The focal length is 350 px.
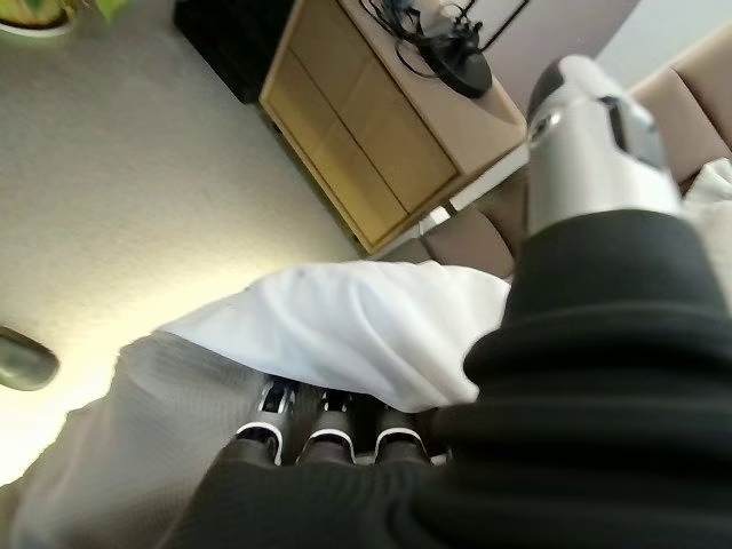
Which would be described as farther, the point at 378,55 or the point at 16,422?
the point at 378,55

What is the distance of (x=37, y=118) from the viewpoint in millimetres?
580

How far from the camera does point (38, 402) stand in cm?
44.2

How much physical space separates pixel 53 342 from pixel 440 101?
69.7cm

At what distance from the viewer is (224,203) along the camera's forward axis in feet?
2.23

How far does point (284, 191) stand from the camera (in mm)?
750

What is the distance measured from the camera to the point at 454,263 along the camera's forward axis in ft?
2.19

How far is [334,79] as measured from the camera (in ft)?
2.14

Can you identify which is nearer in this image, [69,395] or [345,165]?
[69,395]

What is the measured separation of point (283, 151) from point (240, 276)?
324 millimetres

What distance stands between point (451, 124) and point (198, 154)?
48.3cm

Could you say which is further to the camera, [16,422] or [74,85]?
[74,85]

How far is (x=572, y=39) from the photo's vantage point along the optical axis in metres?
0.76

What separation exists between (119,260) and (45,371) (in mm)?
181

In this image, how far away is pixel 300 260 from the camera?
27.76 inches

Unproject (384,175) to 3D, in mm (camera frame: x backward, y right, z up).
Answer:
(-670, 52, 196)

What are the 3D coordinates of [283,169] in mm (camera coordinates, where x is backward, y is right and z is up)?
(-771, -164, 238)
